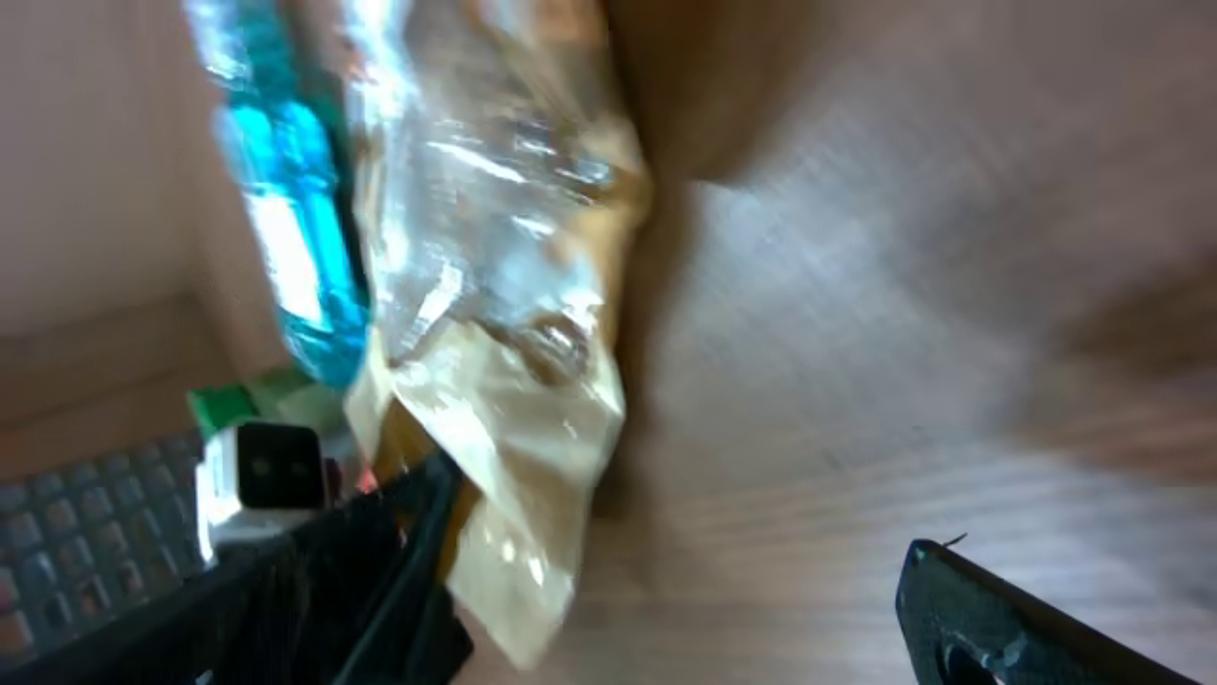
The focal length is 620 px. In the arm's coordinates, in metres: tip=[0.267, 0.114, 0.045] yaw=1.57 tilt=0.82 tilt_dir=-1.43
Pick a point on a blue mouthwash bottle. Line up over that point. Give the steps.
Blue mouthwash bottle: pixel (269, 126)
Spot straight below the gripper: (806, 411)
Offset right in the image ≈ -0.241 m
Offset up in the image ≈ 0.026 m
Image right, in the arm's axes = (cos(yaw), sin(yaw)) = (cos(1.57), sin(1.57)) = (0.001, 1.000)
Image up, in the arm's axes = (-sin(yaw), cos(yaw)) = (-1.000, 0.001)
Move = offset right · image right + offset up · image up = -0.241 · (0.001, 1.000) + 0.026 · (-1.000, 0.001) = (-0.026, -0.241) m
Target = tip + move = (0.267, 0.114) + (-0.026, -0.241) = (0.241, -0.127) m
Distance to move = √((-0.026)² + (-0.241)²) = 0.242 m
Lined up before the move (within 0.02 m)? 0.242 ≥ 0.02, so no
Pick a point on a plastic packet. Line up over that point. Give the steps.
Plastic packet: pixel (504, 187)
Spot straight below the gripper: (806, 411)
Offset right in the image ≈ -0.077 m
Offset up in the image ≈ 0.035 m
Image right, in the arm's axes = (cos(yaw), sin(yaw)) = (cos(1.57), sin(1.57)) = (0.001, 1.000)
Image up, in the arm's axes = (-sin(yaw), cos(yaw)) = (-1.000, 0.001)
Move = offset right · image right + offset up · image up = -0.077 · (0.001, 1.000) + 0.035 · (-1.000, 0.001) = (-0.035, -0.077) m
Target = tip + move = (0.267, 0.114) + (-0.035, -0.077) = (0.232, 0.037) m
Distance to move = √((-0.035)² + (-0.077)²) = 0.085 m
Lined up before the move (within 0.02 m)? 0.085 ≥ 0.02, so no
